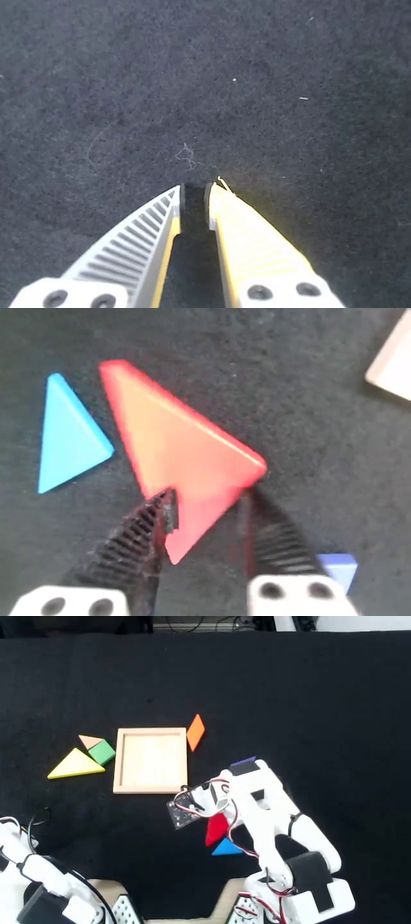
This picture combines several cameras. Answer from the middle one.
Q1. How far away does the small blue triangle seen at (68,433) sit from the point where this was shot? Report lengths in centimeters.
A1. 11.5 cm

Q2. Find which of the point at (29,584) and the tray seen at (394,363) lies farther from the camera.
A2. the point at (29,584)

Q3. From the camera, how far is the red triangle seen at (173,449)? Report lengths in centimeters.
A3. 11.5 cm

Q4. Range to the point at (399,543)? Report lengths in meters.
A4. 0.135 m

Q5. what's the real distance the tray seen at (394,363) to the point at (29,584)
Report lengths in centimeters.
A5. 20.9 cm

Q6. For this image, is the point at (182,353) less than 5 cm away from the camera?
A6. no

